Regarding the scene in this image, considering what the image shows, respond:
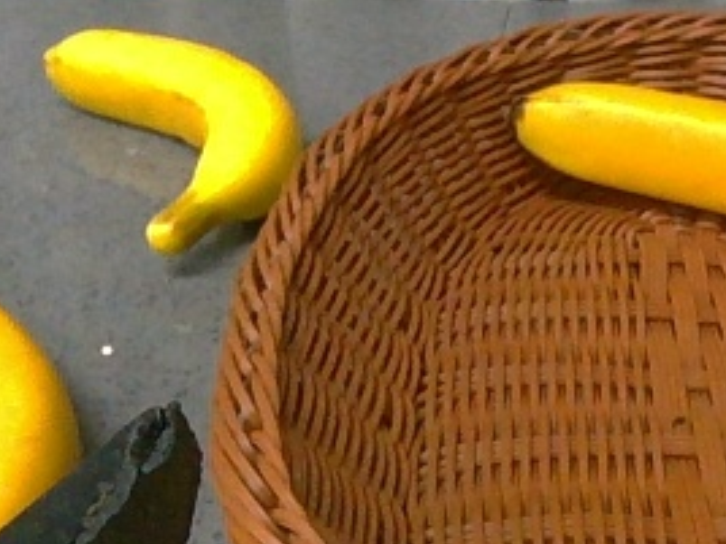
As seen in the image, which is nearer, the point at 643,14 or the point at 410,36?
the point at 643,14

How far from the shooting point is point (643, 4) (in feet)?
2.065

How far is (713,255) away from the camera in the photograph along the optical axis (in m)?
0.376

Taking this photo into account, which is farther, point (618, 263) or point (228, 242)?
point (228, 242)

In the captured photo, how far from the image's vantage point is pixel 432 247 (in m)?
0.379

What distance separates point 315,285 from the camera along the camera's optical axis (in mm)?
311

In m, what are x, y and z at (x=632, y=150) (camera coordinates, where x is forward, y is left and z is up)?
(0.382, -0.098, 0.044)

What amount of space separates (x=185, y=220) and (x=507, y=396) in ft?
0.474

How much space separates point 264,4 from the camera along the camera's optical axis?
0.654 metres

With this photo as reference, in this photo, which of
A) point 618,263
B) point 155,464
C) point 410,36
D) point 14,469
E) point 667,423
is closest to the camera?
point 155,464

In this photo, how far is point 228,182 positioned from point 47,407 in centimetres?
13.1

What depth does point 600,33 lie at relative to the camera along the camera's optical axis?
411mm

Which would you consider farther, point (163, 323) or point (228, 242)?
point (228, 242)

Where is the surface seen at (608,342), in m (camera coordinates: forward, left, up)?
(0.345, -0.079, -0.023)

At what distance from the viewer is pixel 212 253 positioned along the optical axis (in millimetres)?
423

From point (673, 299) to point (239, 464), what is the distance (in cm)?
18.2

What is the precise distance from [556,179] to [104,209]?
7.29 inches

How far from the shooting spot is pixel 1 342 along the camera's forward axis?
0.335m

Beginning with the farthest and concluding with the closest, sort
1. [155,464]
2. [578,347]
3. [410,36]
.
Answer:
[410,36] > [578,347] > [155,464]

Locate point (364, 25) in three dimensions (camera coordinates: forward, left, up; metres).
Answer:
(0.613, -0.001, 0.141)

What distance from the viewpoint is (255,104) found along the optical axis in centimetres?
44.8

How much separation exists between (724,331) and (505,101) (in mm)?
123

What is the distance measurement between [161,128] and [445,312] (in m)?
0.197
